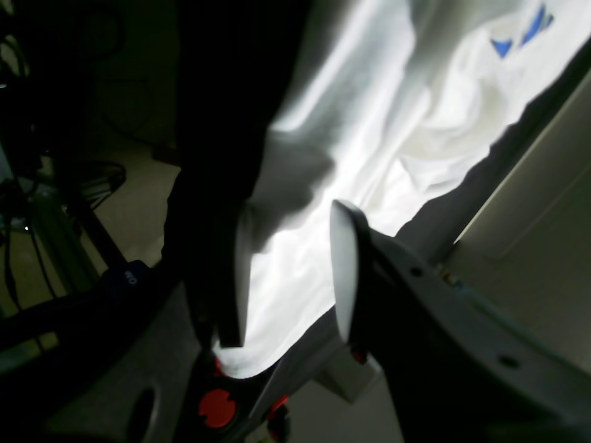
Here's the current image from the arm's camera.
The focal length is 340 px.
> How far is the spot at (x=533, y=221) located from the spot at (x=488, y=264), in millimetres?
Roughly 149 mm
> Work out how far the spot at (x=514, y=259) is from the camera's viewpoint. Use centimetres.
Roughly 79.8 cm
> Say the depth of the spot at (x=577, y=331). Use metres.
Roughly 0.752 m
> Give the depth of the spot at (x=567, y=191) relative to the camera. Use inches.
Roughly 27.3 in
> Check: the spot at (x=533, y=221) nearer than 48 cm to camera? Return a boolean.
False
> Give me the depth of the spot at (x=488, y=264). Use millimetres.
Roughly 842 mm
